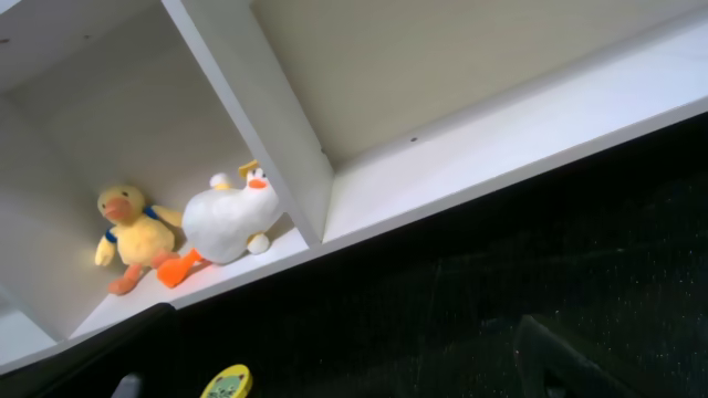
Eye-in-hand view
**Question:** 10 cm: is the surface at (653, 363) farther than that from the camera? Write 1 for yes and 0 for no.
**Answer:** 1

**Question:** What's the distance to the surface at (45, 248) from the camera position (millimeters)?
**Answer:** Roughly 404 mm from the viewpoint.

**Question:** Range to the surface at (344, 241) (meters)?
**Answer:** It's 0.322 m away.

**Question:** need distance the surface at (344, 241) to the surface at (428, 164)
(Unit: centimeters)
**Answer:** About 12.4 cm.

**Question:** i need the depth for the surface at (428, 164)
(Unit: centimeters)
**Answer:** About 37.2 cm.

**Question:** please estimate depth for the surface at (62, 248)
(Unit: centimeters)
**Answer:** 42.1 cm from the camera.

